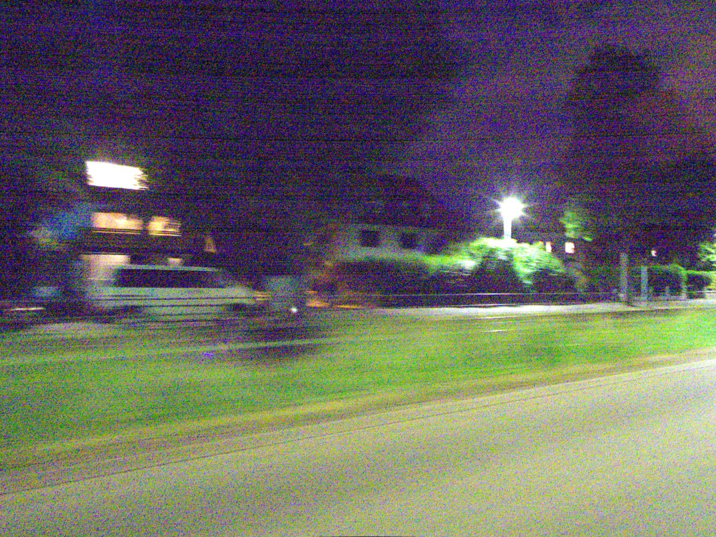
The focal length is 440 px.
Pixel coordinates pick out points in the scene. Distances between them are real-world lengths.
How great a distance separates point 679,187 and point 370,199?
2084cm

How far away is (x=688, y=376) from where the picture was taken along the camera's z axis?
252 inches

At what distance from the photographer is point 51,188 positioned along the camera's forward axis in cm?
2683

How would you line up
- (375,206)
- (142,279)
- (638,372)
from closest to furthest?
(638,372)
(142,279)
(375,206)

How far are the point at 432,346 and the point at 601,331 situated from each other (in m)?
3.68

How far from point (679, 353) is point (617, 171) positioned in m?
18.4

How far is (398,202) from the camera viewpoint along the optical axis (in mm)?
37706

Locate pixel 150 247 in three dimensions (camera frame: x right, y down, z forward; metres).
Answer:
(-12.57, -1.23, 27.11)

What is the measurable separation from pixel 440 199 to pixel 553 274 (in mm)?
14621

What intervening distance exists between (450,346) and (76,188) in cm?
2342

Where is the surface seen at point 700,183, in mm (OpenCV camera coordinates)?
(18931, -4508, 23884)

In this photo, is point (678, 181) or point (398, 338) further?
point (678, 181)

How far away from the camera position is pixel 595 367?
6515 mm

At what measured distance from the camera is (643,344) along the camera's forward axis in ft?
25.9

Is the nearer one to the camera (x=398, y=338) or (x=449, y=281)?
(x=398, y=338)

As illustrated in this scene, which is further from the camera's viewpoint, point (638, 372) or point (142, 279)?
point (142, 279)

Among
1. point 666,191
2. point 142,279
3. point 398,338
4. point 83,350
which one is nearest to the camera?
point 398,338

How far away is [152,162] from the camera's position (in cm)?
2532

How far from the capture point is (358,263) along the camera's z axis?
25590 mm

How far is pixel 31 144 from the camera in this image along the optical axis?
67.3ft

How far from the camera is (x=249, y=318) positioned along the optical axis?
14.2m

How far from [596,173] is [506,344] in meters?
22.6

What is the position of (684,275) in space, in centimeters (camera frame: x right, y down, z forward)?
(3167, 65, 4190)
